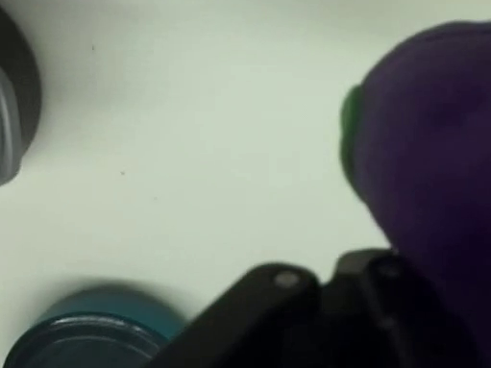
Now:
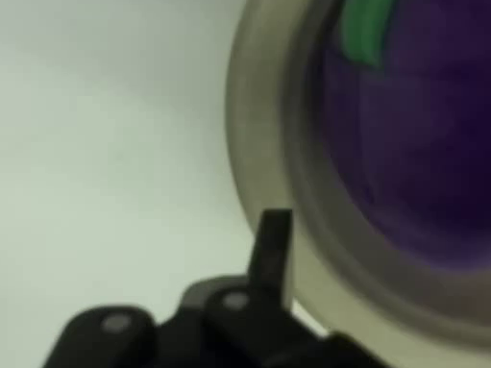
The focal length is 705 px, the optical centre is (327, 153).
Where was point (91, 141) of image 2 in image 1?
out of view
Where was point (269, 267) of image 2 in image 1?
on the gripper
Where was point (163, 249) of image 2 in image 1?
out of view
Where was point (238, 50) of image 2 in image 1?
out of view
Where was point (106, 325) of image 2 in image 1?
on the gripper
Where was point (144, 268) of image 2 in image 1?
out of view
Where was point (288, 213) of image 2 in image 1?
on the gripper
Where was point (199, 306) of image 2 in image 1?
on the gripper
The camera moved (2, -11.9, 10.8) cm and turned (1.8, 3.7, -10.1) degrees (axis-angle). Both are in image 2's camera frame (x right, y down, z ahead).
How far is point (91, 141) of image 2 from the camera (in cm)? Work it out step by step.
Match in image 1: out of view, so can't triangulate
Estimated depth ≈ 21.5 cm
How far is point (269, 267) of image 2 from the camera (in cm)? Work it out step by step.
Match in image 1: it moves with the camera, so can't triangulate
Estimated depth ≈ 13.1 cm
